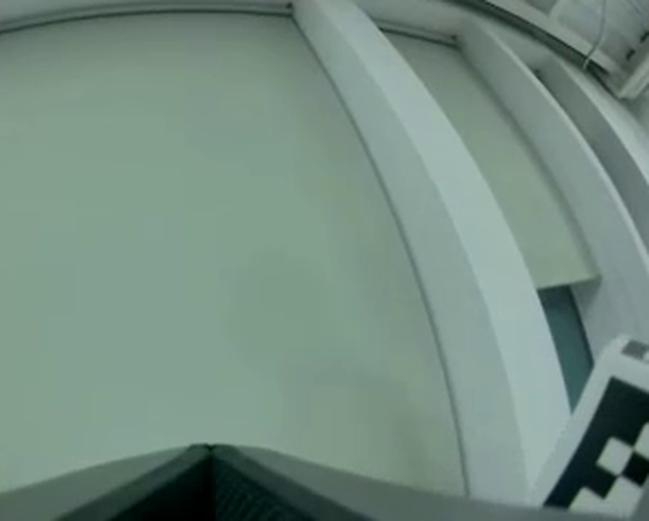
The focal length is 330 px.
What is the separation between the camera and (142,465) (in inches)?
2.97

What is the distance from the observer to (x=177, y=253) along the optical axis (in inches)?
26.57

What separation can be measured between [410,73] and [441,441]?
114.8 cm

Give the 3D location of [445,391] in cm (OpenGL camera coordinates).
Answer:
(30.8, -31.0, -79.7)

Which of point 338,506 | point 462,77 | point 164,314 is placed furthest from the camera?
point 462,77

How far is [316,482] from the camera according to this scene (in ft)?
0.261

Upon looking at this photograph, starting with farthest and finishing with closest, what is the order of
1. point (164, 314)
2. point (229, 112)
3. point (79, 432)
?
point (229, 112) > point (164, 314) > point (79, 432)

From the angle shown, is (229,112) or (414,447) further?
(229,112)

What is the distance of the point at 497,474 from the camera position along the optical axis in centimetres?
65.6

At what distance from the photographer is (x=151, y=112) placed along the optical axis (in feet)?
2.765

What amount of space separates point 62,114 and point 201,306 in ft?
2.433

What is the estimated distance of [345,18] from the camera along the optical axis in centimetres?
123.2

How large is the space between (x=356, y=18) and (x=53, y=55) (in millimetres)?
1197

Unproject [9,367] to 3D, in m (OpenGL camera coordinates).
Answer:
(-0.588, -0.205, -0.418)

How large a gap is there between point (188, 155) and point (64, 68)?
2.073 ft

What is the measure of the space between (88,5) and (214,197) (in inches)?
49.66

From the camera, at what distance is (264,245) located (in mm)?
774

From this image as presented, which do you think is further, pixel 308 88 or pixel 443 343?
pixel 308 88

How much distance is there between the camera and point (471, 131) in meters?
1.419

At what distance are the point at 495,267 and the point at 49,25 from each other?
180.9 centimetres

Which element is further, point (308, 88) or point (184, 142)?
point (308, 88)

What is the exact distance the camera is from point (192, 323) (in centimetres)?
62.0

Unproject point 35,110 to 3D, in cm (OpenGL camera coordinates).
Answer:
(-82.4, 49.1, -69.8)
